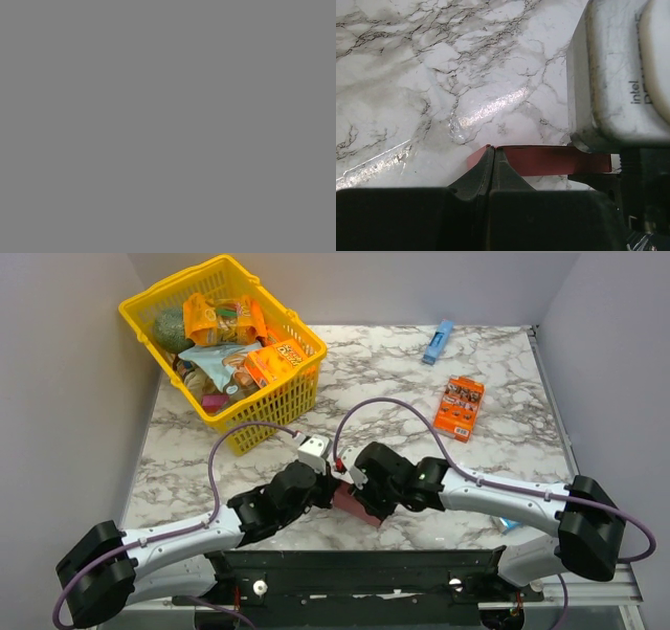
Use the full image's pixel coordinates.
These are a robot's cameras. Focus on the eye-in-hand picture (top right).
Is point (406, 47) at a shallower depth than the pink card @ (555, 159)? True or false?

false

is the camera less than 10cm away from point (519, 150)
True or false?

false

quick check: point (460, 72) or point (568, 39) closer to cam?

point (460, 72)

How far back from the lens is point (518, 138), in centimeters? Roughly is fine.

26

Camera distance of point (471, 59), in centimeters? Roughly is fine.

27

